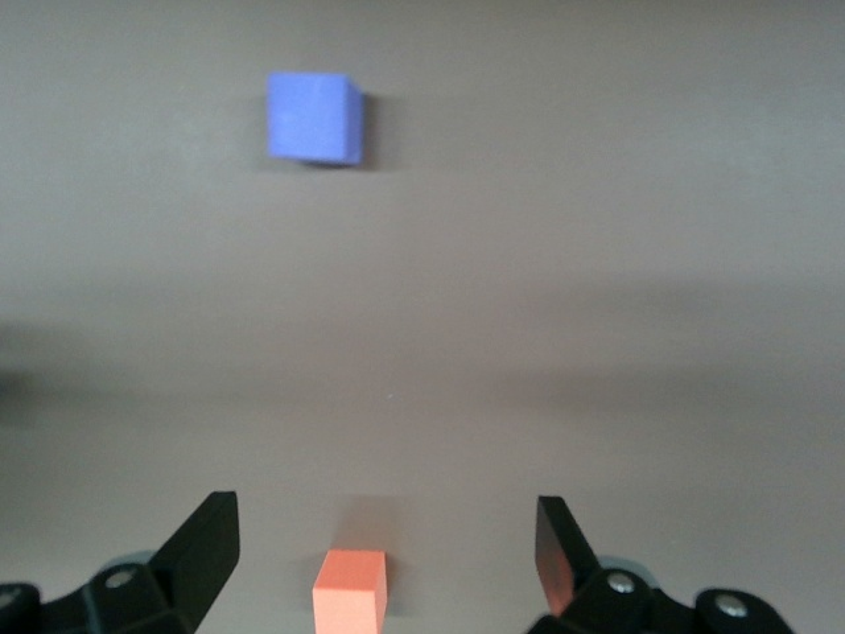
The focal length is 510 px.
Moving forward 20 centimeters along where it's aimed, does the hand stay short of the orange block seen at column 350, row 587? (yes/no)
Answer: Yes.
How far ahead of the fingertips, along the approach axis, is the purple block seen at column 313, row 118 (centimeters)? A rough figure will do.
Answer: Something like 24 centimeters.
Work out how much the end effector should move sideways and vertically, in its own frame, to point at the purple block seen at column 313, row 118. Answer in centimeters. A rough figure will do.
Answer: It's 7 centimeters to the left and 18 centimeters up.
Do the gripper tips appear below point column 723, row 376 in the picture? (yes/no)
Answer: Yes.
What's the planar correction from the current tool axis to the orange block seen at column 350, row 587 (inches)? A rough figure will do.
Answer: In the gripper's own frame, pointing the fingers straight at the orange block seen at column 350, row 587 calls for a shift of 2 inches to the left and 9 inches down.
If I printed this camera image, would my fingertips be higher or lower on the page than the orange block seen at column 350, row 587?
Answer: In the camera image, the fingertips appear higher than the orange block seen at column 350, row 587.
